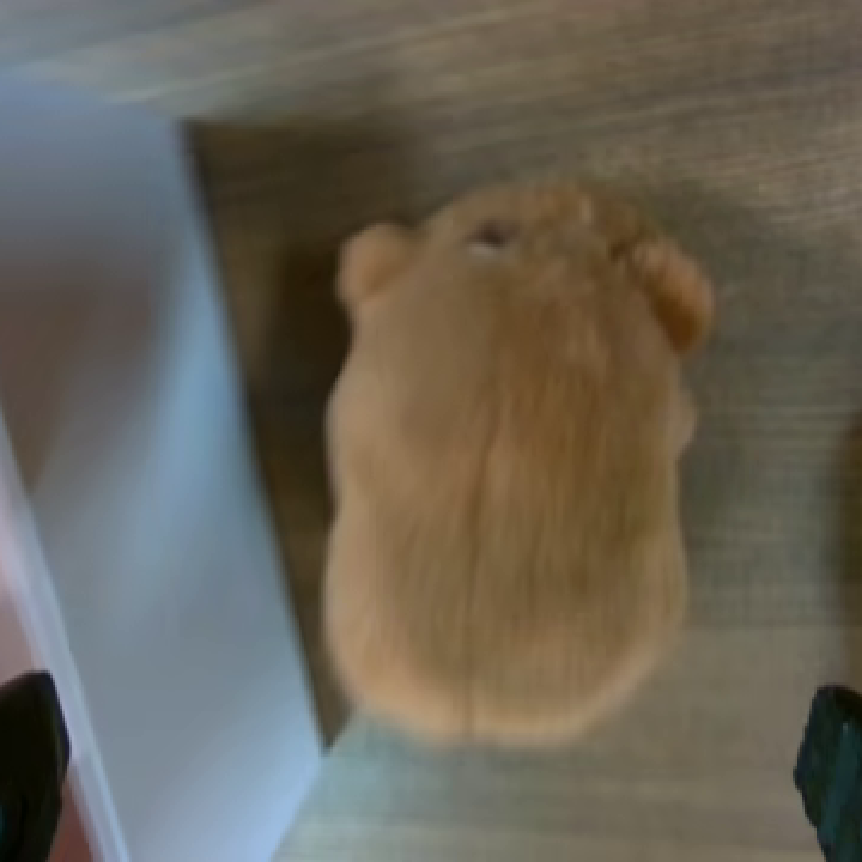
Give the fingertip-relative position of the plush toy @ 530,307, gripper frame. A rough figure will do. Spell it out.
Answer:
One centimetre to the right; four centimetres up; five centimetres forward
